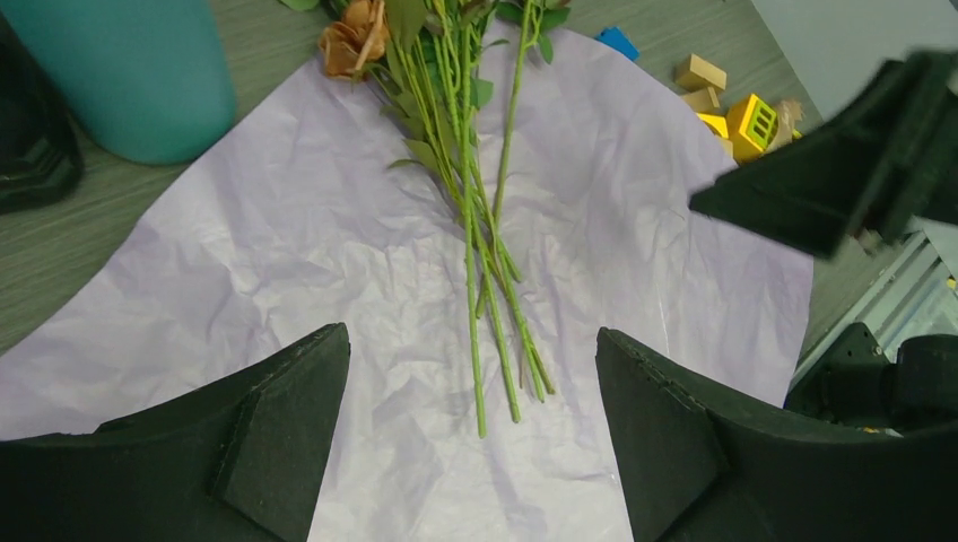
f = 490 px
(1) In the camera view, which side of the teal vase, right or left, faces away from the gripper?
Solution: left
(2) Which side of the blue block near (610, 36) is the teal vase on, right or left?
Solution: left
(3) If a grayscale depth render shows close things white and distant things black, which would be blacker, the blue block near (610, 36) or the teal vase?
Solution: the blue block
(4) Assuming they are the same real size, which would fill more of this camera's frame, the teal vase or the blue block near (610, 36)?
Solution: the teal vase
